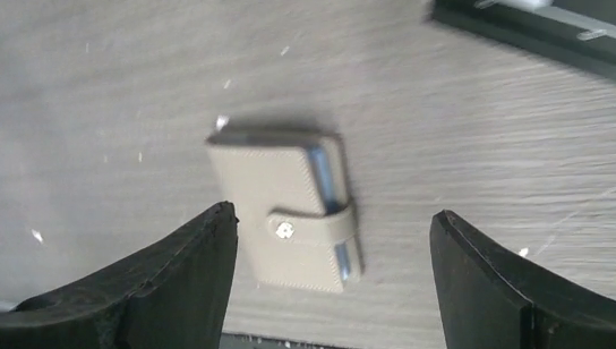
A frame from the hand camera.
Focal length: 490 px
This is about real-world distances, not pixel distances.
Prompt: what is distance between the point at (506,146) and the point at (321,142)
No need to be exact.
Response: Roughly 10 centimeters.

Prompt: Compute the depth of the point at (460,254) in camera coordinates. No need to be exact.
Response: Roughly 11 centimeters.

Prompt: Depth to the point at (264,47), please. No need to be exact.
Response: Roughly 26 centimeters.

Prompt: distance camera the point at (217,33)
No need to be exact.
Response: Roughly 26 centimeters.

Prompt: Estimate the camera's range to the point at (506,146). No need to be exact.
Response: Roughly 23 centimeters.

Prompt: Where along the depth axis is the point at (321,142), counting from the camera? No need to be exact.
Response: Roughly 27 centimeters.

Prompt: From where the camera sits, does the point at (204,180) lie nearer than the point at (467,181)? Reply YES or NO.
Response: NO.

